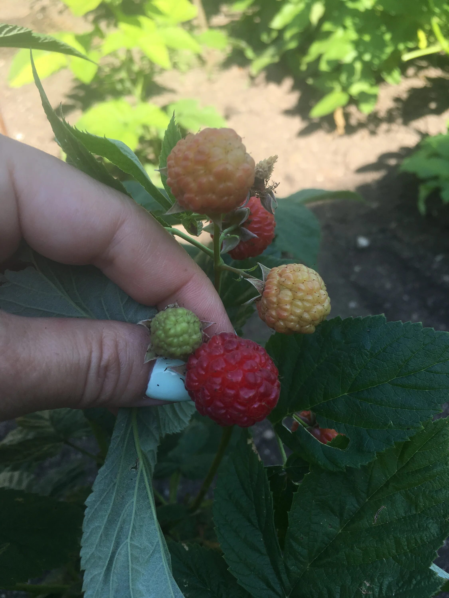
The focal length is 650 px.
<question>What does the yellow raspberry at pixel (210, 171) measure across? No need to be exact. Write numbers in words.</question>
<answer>Two centimetres</answer>
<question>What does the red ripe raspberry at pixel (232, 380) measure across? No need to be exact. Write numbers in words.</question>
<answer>Two centimetres</answer>
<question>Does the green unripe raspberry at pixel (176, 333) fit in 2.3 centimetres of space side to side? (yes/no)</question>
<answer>Yes</answer>
